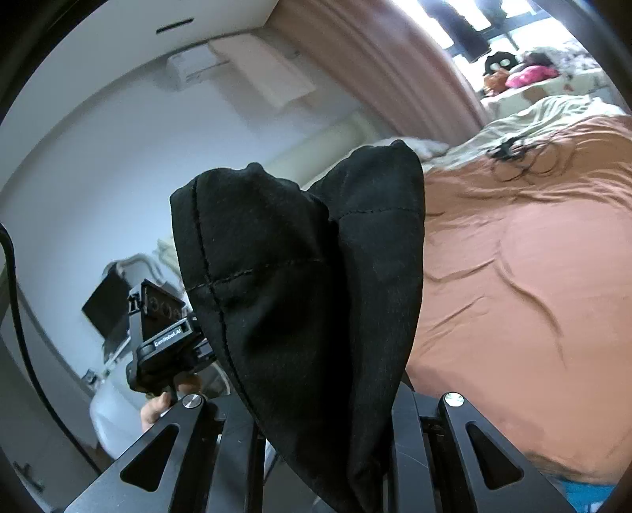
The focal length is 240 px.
Estimate the camera's range to the stitched hem @ (221, 276). Measure in cm. Roughly is fine. Format: JSON Answer: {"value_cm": 6}
How far away from the viewer does point (310, 178) sit, in cm? Roughly is fine. Format: JSON Answer: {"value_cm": 150}
How much more depth does point (183, 178) have than point (207, 318), in cm? Roughly is fine. Format: JSON Answer: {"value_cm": 116}
Depth to point (435, 345), please. Measure in cm. Roughly is fine. Format: JSON Answer: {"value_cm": 46}
I need to know: is point (434, 272) over 86 centimetres from the camera? Format: JSON Answer: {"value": false}
Taking depth into account, what's the distance between the stitched hem @ (221, 276) and point (180, 164), in cm? Roughly is fine. Format: JSON Answer: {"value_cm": 156}
